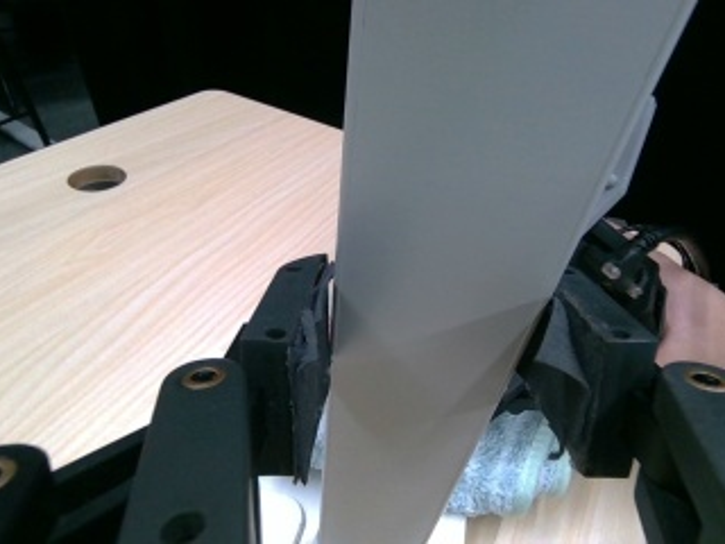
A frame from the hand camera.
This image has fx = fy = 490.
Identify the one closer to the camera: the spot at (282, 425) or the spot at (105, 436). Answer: spot at (282, 425)
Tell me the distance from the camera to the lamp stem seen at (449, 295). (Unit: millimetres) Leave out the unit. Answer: 89
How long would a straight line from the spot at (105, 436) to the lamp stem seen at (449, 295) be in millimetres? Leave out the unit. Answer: 254
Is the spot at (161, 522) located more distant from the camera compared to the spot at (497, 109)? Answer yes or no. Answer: no
